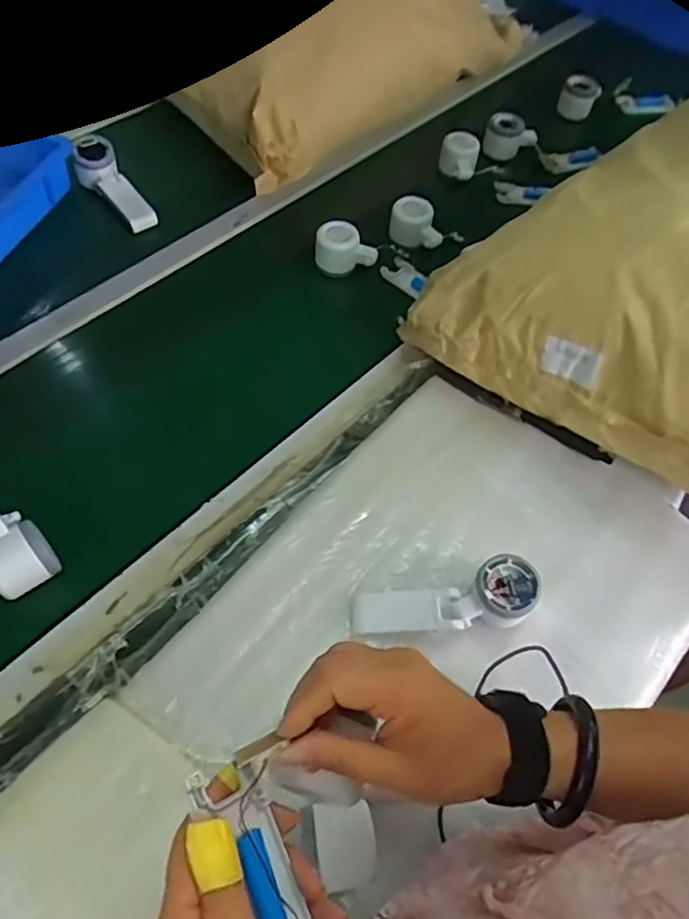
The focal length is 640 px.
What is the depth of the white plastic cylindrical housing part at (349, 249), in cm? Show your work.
Edges: (314, 251), (378, 251)
Physical span ≈ 8.6 cm
Apparent span = 378 − 314 = 64 px
Depth = focal length × physical span ÷ apparent span = 640 × 8.6 ÷ 64 = 86.0 cm
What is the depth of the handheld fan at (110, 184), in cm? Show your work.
Edges: (78, 138), (140, 233)
Physical span ≈ 16.3 cm
Apparent span = √((140 − 78)² + (233 − 138)²) = 113 px
Depth = focal length × physical span ÷ apparent span = 640 × 16.3 ÷ 113 = 92.3 cm
